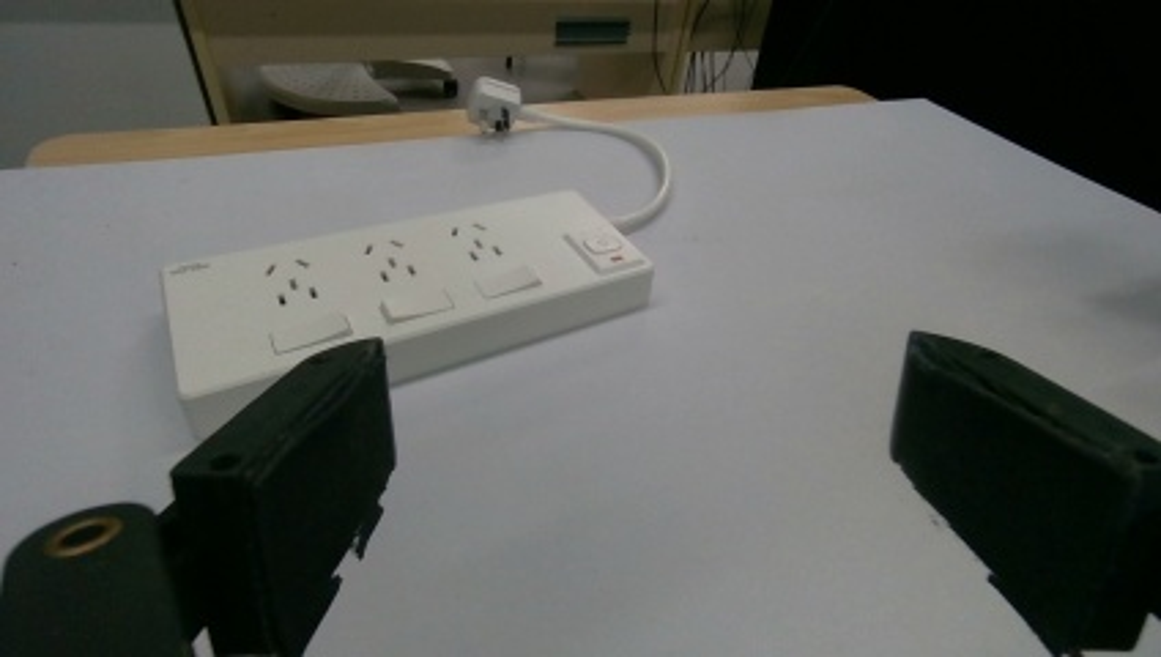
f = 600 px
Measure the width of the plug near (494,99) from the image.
3.8cm

